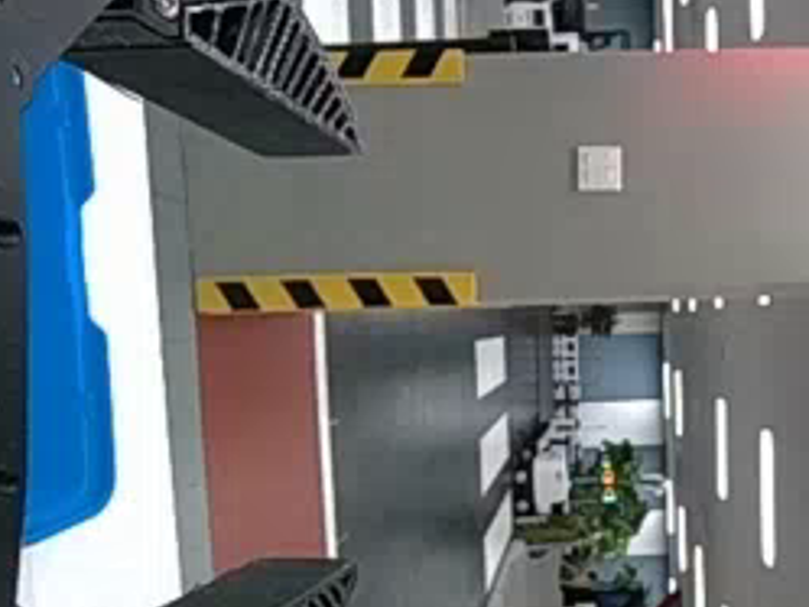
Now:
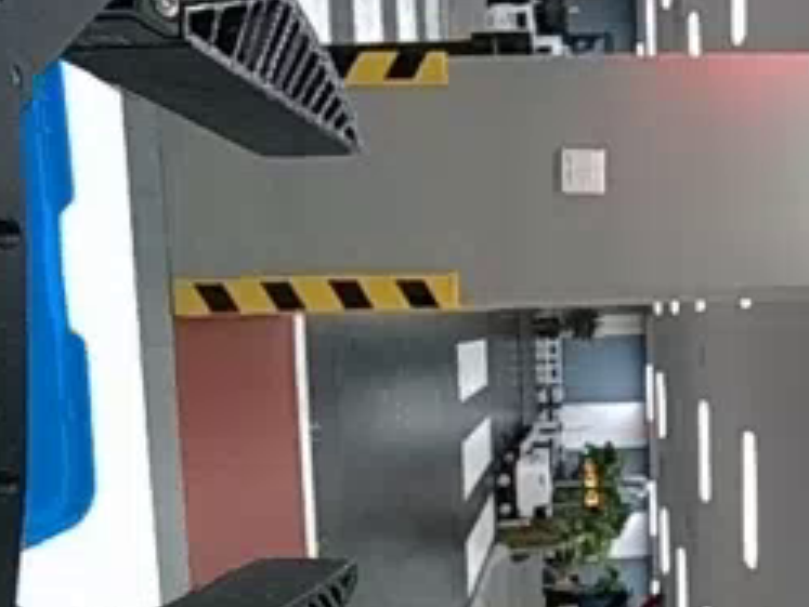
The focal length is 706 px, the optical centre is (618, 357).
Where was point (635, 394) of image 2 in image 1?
[652, 391]
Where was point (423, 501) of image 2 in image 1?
[442, 497]
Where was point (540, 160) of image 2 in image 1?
[555, 158]
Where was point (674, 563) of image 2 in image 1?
[691, 561]
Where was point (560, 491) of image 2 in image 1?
[577, 488]
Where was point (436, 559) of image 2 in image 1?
[455, 556]
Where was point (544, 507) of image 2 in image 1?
[561, 504]
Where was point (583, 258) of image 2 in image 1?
[599, 255]
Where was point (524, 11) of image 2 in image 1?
[542, 8]
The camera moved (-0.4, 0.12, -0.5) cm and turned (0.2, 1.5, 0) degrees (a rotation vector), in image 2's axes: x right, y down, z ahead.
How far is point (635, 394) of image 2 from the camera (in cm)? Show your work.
Same point in image 1: (652, 391)
Lens distortion: small
Without the rotation = (652, 391) rotated by (-0.2, -1.5, 0) degrees = (633, 393)
Disparity in x = 633 - 635 = -2 px, too small to triangulate
Estimated depth ≈ 1170.7 cm
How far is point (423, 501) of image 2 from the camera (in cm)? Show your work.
Same point in image 1: (442, 497)
Lens distortion: small
Without the rotation = (442, 497) rotated by (-0.2, -1.5, 0) degrees = (422, 501)
Disparity in x = 422 - 423 = -1 px, too small to triangulate
Estimated depth ≈ 518.8 cm
